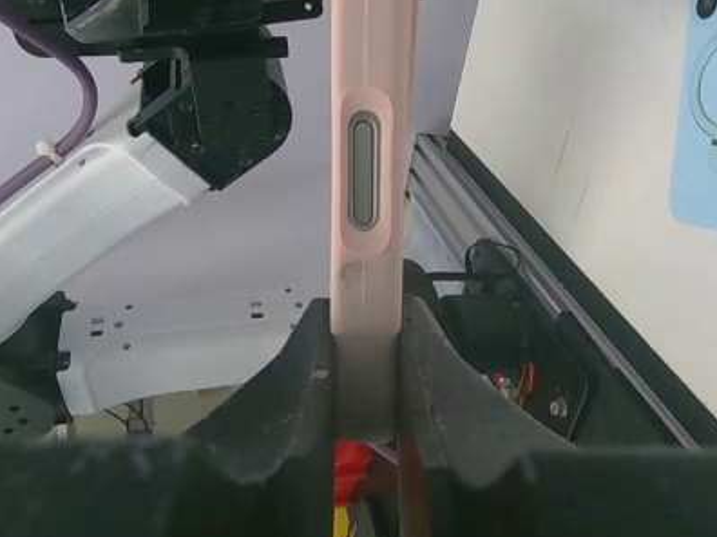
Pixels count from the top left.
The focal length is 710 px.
- Depth difference? the spot at pixel (621,429) vs. the spot at pixel (399,123).
Options: 21 centimeters | 33 centimeters
- 33 centimeters
- Depth difference? the spot at pixel (529,223) vs. the spot at pixel (42,26).
Options: 27 centimeters | 56 centimeters
- 27 centimeters
- Depth difference? the spot at pixel (540,436) vs. the spot at pixel (564,472).
Options: 12 centimeters | 7 centimeters | 5 centimeters
- 5 centimeters
- For this image, determine the depth of the spot at pixel (654,371).
Options: 64 centimeters | 151 centimeters | 42 centimeters | 98 centimeters
- 42 centimeters
